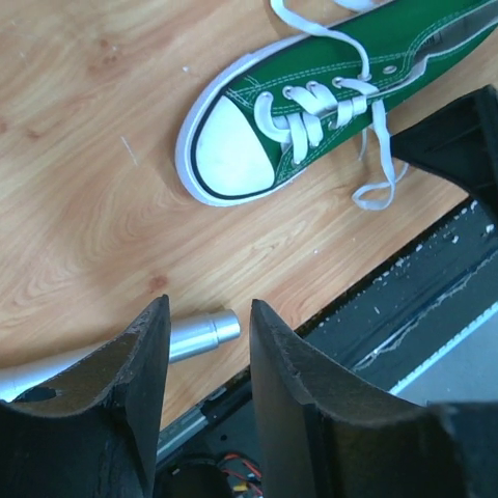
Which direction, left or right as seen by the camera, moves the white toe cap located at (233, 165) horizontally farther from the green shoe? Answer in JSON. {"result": "left"}
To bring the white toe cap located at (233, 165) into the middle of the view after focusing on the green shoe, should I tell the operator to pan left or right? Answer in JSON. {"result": "left"}
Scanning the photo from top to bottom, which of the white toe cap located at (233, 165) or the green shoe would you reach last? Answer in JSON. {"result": "the white toe cap"}
